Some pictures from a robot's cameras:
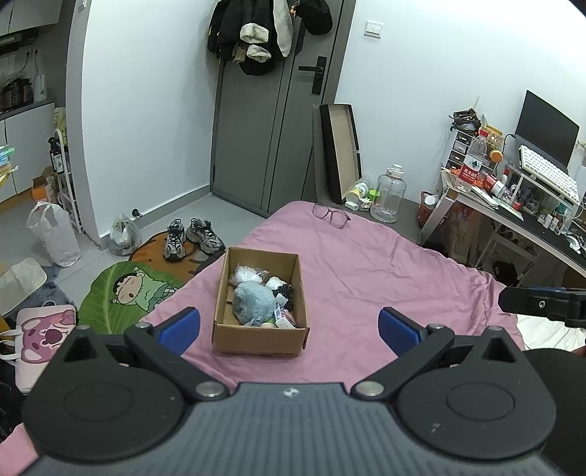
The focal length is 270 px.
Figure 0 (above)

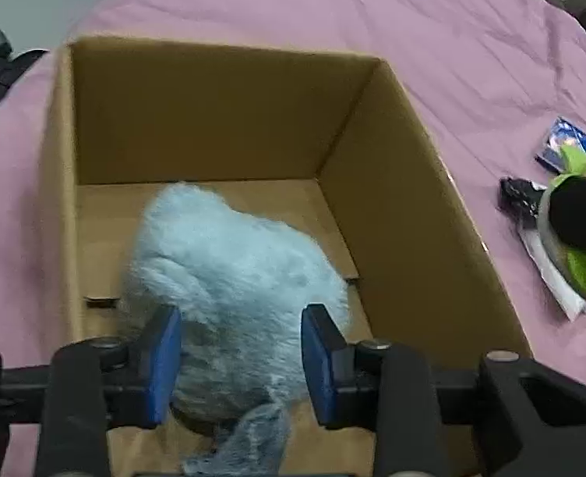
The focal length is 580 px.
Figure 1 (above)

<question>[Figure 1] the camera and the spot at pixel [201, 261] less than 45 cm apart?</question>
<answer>Yes</answer>
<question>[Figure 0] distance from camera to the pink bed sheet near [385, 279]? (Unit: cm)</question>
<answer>70.5</answer>
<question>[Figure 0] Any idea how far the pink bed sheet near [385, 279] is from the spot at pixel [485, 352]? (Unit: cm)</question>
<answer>66.9</answer>
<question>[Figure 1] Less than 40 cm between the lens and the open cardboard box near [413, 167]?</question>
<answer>Yes</answer>
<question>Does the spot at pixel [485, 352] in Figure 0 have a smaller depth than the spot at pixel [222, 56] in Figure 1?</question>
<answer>Yes</answer>
